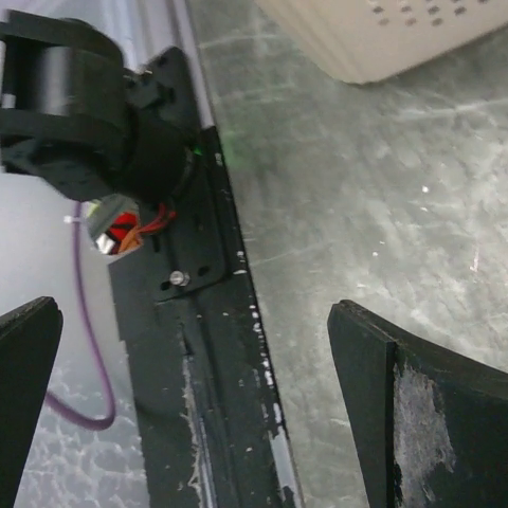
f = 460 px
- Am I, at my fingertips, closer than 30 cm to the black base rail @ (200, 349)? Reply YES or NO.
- YES.
